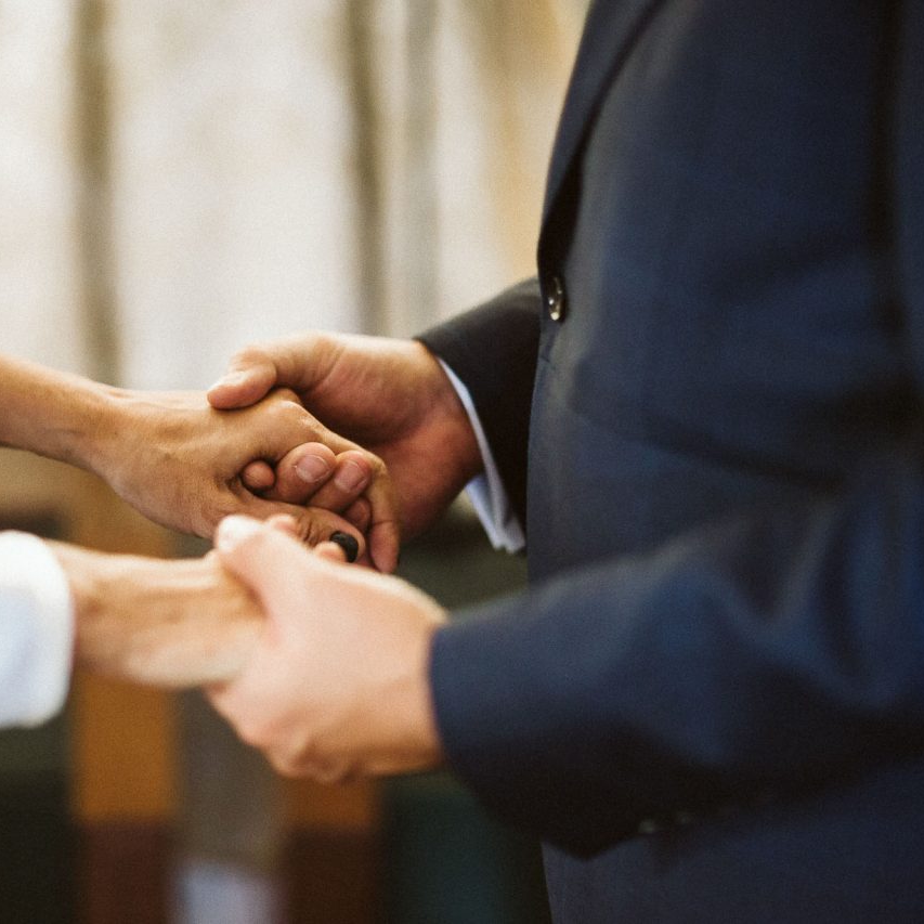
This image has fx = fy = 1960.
From the suit sleeve at [498, 374] to the white shirt cuff at [487, 482] it is 59 mm.
The distance from the camera to the white shirt cuff at [487, 482] comes out to 994 mm.
The suit sleeve at [498, 374] sits 970 mm from the camera.
Of the point at [664, 420] and the point at [270, 158], the more distant from the viewpoint is the point at [270, 158].
